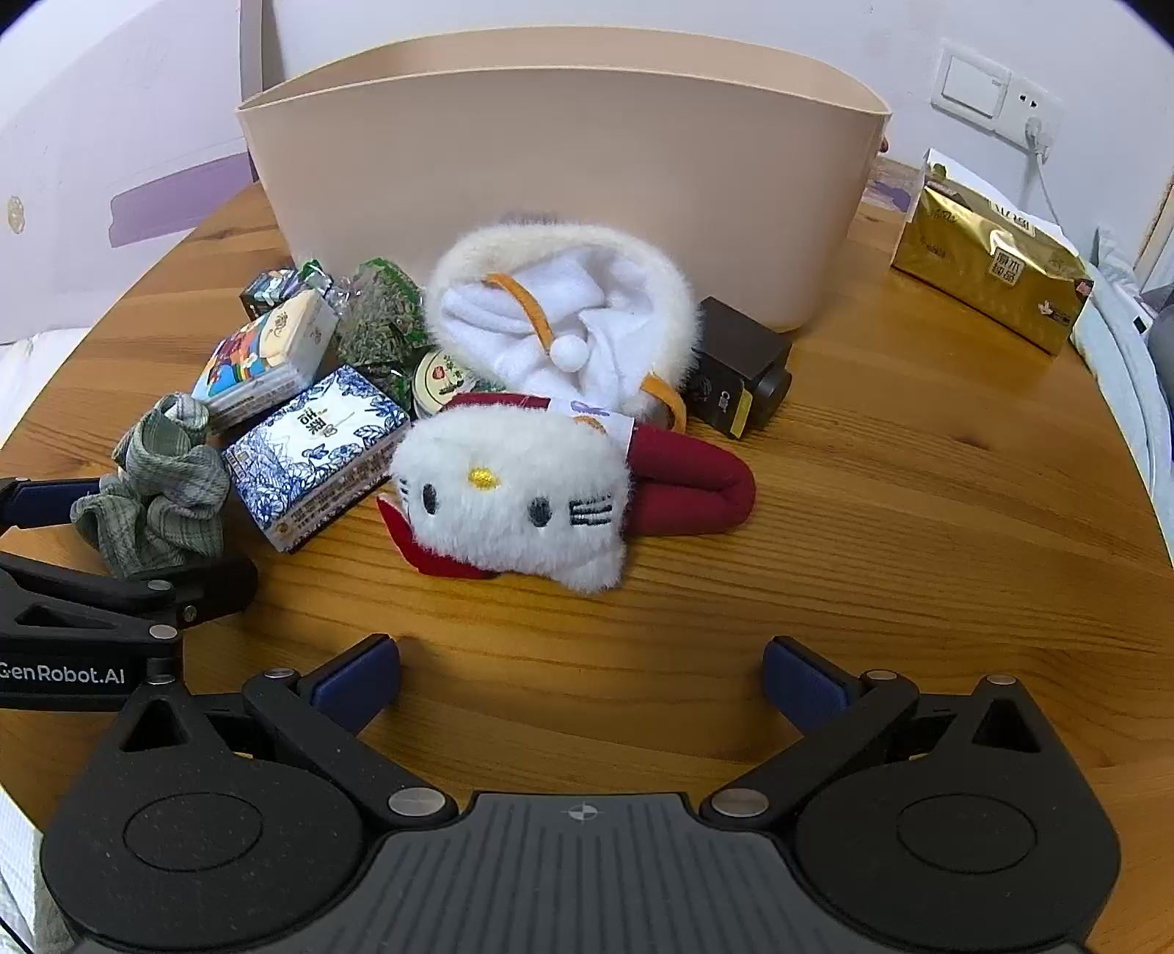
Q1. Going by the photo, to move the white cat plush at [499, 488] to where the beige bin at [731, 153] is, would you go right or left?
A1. Right

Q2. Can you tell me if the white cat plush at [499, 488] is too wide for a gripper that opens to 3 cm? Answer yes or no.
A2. Yes

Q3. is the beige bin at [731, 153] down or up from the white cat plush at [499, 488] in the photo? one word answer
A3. Up

